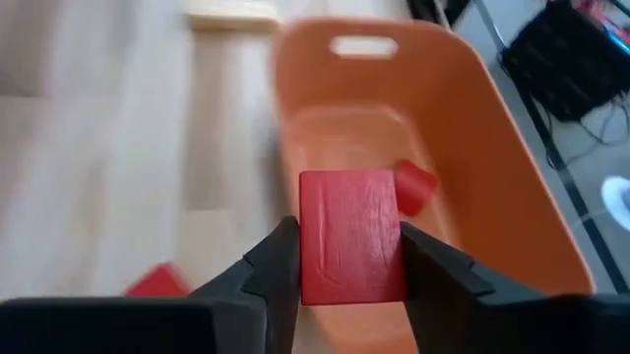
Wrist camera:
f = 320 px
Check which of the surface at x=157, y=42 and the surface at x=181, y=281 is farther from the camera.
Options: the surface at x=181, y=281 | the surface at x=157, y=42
the surface at x=157, y=42
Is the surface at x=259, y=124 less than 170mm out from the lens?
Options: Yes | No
No
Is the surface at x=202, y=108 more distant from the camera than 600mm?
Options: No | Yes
No
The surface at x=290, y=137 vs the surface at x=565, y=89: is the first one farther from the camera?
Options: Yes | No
No
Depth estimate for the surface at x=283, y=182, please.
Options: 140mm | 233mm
233mm
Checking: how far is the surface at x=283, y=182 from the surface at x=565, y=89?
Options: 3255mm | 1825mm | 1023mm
1825mm
